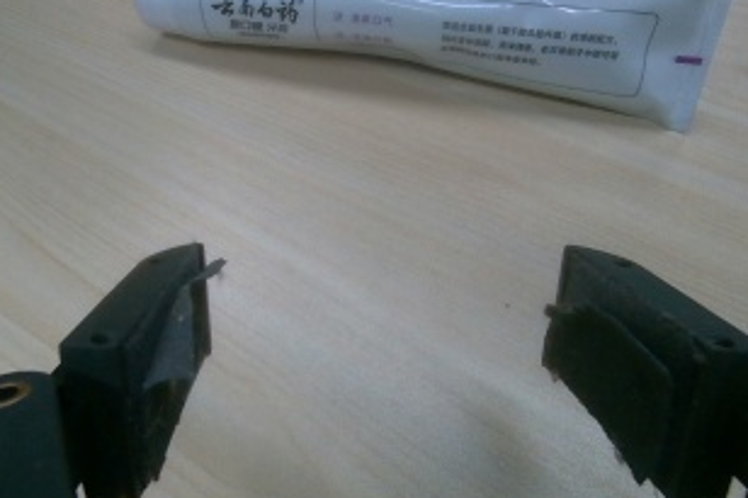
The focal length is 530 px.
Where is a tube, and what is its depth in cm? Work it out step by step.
Position in the image: (426, 27)
Endpoints: (211, 41), (714, 48)
Size in the image = √((714 − 211)² + (48 − 41)²) = 503 px
Physical size ≈ 16.9 cm
Depth = focal length × physical size ÷ size in the image = 530 × 16.9 ÷ 503 = 17.8 cm
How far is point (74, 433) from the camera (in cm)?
6.7
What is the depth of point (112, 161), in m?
0.18
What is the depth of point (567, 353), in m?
0.09
